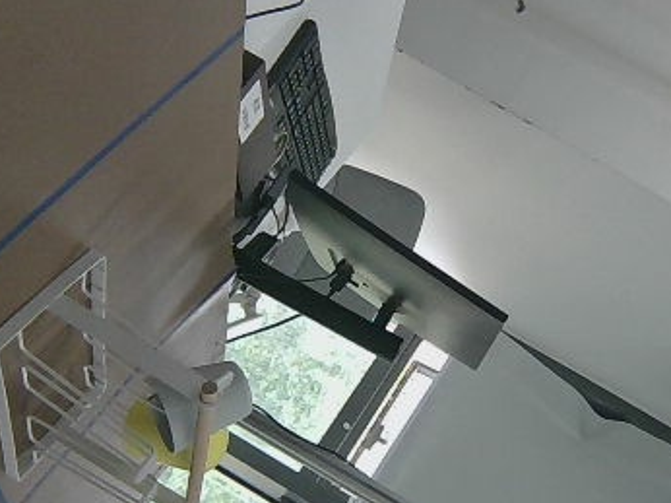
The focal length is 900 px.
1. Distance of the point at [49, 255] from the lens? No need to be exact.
0.76 m
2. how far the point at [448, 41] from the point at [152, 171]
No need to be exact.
1.82 m
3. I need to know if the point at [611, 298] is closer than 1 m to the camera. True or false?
False
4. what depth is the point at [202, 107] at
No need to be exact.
0.87 m
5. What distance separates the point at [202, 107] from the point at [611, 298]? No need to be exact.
2.09 m
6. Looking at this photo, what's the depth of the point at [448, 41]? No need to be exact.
2.53 m
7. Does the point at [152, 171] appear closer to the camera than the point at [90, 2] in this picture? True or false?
False
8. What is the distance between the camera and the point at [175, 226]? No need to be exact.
0.96 m
